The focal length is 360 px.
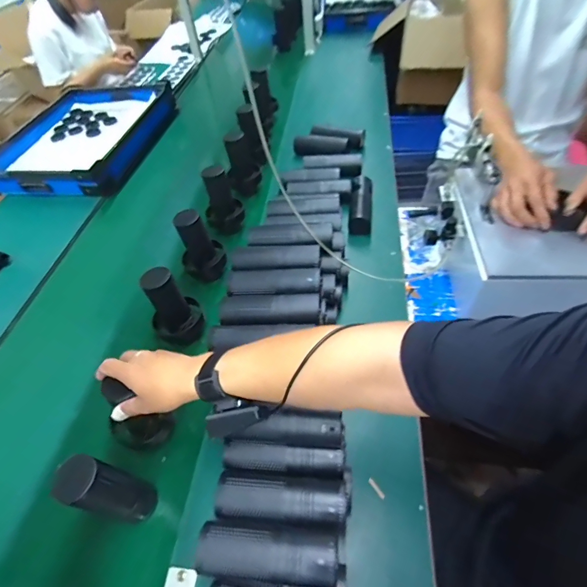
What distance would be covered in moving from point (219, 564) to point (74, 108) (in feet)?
5.644

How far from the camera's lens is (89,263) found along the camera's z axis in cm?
90.8

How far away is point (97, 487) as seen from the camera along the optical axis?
440 millimetres

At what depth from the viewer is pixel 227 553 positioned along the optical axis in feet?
1.389

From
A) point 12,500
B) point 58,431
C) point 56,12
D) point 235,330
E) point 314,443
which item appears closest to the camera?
point 314,443

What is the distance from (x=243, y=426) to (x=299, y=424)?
70mm

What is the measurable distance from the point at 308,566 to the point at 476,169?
72.9 centimetres

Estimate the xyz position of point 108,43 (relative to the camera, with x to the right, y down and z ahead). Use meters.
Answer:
(-0.868, -1.171, 1.698)

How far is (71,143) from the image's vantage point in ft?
4.286

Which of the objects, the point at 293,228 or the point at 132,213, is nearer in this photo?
the point at 293,228

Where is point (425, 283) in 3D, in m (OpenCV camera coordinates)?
(0.286, -0.022, 0.783)

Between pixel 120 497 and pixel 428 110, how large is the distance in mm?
1921

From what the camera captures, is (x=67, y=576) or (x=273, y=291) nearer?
(x=273, y=291)

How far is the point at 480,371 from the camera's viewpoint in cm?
29.6

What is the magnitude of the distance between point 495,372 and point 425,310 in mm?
467

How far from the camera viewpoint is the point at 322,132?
3.548 ft

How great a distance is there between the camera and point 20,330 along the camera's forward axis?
82.1cm

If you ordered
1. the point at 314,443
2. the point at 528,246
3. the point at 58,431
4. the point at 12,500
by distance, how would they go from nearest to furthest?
the point at 314,443
the point at 528,246
the point at 12,500
the point at 58,431

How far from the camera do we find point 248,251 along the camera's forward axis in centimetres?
67.6

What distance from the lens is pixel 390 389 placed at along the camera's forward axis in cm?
34.6

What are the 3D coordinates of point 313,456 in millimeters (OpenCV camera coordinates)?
(26, 215, 477)

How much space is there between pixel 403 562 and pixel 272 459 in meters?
0.209

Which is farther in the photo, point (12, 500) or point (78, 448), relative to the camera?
point (12, 500)
